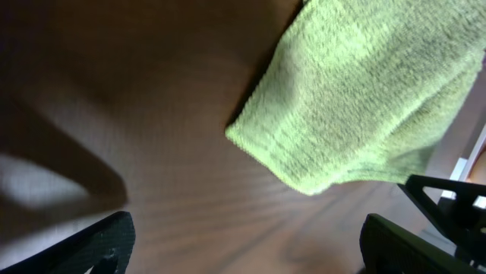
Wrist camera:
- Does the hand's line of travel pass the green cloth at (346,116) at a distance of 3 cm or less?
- no
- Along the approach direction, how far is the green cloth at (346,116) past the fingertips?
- about 0.069 m
